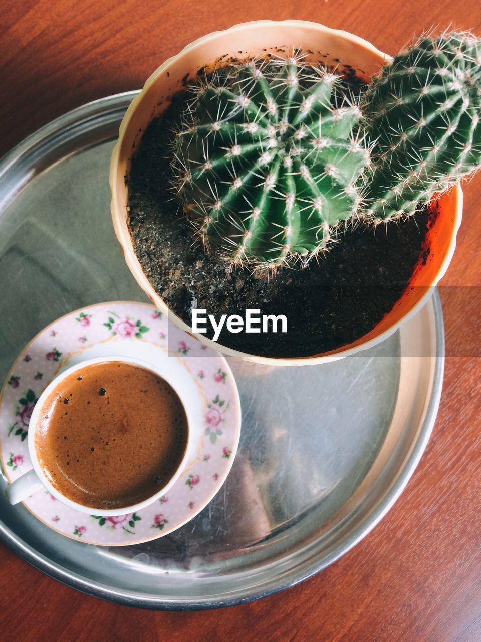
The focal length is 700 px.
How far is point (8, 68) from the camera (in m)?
0.343
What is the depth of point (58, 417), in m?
0.315
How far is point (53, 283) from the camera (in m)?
0.347
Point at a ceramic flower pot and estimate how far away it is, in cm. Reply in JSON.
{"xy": [261, 45], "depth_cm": 28.5}
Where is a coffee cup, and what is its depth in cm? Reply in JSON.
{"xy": [41, 419], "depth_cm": 30.8}
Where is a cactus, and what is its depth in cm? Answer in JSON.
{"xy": [269, 161], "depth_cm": 23.8}
